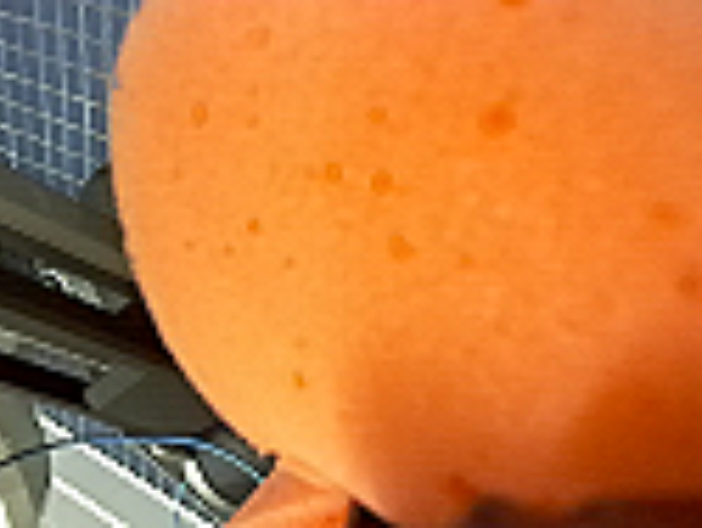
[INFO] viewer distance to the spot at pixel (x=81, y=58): 30.8 in
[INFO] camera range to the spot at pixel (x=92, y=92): 31.5 in
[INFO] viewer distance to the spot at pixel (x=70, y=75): 31.7 in
